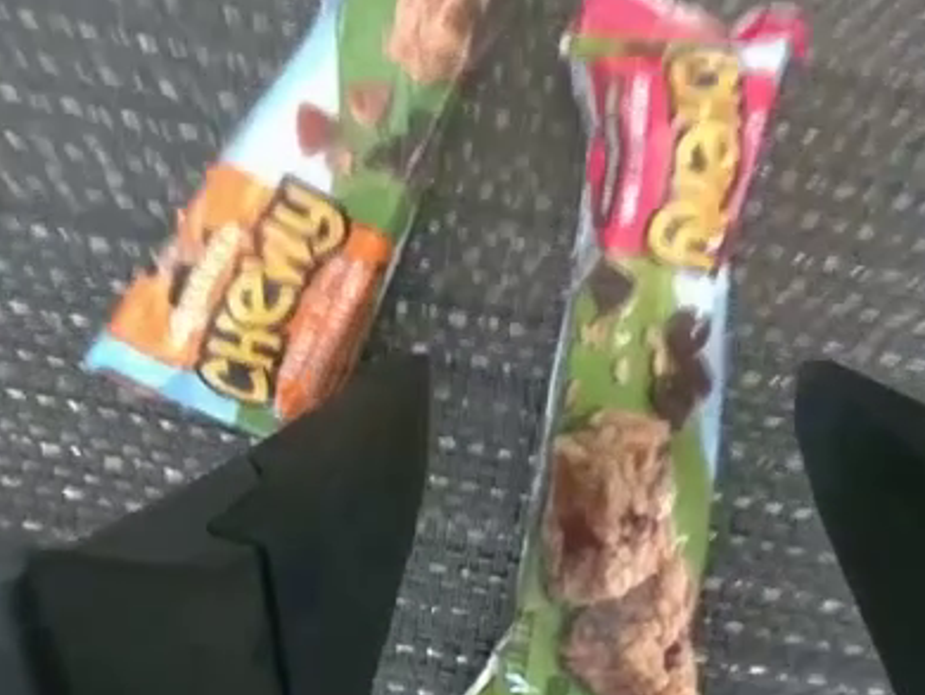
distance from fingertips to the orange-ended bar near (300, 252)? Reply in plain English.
The straight-line distance between the gripper tips and the orange-ended bar near (300, 252) is 51 millimetres.
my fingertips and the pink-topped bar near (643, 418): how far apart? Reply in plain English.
Distance from the claw tips to the pink-topped bar near (643, 418) is estimated at 5 millimetres.
